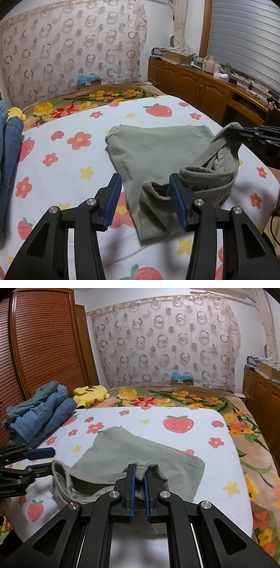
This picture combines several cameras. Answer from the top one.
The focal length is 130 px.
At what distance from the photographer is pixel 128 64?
1.838 meters

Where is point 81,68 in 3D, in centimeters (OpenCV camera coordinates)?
(-84.6, -103.4, 158.3)

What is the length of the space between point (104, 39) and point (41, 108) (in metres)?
1.323

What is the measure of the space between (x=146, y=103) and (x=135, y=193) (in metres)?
0.304

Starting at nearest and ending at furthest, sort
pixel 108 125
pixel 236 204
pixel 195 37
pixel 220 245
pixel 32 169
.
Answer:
pixel 220 245 < pixel 236 204 < pixel 32 169 < pixel 108 125 < pixel 195 37

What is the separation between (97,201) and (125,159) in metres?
0.127

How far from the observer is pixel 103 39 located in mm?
1459

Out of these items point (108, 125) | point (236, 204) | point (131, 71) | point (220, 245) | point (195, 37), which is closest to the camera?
point (220, 245)

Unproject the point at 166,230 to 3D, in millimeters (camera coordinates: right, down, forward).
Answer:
(30, 105, 126)

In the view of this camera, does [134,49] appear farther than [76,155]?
Yes

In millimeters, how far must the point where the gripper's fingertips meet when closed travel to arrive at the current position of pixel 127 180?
60

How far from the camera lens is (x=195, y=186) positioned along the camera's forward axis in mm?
118

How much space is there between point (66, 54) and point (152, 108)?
1.792 meters

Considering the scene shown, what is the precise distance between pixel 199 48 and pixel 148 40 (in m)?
0.816

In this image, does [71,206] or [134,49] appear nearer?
[71,206]

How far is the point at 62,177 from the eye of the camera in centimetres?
18.7

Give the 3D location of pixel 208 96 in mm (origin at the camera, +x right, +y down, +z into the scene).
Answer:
(728, -482, 1252)

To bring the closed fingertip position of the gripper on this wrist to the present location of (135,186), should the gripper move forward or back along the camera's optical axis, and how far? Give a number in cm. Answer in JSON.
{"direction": "forward", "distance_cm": 4.3}

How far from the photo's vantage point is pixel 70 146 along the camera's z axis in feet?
0.798

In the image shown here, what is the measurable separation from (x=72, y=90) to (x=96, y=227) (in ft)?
6.755

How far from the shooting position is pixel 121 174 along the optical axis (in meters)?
0.192

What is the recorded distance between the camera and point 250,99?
854 millimetres

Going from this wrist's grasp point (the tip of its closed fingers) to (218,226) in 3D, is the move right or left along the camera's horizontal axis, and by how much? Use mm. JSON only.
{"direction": "right", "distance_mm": 44}

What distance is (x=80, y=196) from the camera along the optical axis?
167 millimetres

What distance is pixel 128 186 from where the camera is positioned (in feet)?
0.574

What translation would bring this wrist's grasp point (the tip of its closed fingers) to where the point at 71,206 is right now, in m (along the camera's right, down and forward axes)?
(-0.103, 0.051, 0.023)

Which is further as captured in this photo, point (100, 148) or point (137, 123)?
point (137, 123)
